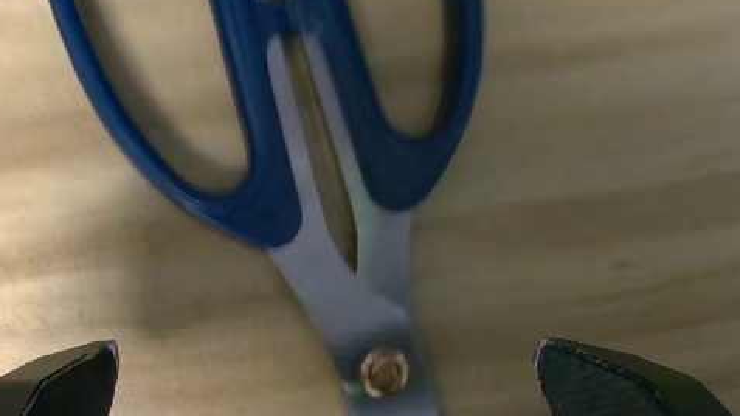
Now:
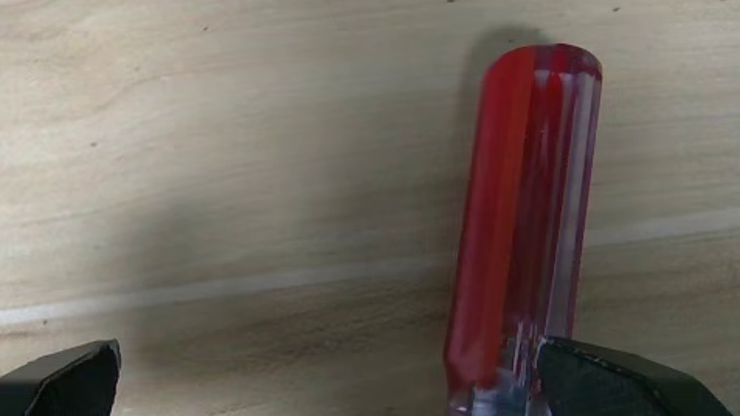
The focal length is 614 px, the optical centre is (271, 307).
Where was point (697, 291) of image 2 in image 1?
out of view
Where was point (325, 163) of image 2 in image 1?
out of view
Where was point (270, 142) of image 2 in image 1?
out of view
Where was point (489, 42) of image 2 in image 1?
out of view
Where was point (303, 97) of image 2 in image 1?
out of view
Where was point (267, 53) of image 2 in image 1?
out of view
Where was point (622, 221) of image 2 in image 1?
out of view
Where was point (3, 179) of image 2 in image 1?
out of view
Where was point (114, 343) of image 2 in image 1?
on the gripper
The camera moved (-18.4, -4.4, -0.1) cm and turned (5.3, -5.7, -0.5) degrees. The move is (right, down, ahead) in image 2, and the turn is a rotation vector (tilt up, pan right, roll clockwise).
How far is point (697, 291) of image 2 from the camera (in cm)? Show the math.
Same point in image 1: out of view, so can't triangulate
Depth by eye: about 12.8 cm
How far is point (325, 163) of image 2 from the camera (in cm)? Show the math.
Same point in image 1: out of view, so can't triangulate
Depth by eye: about 12.7 cm
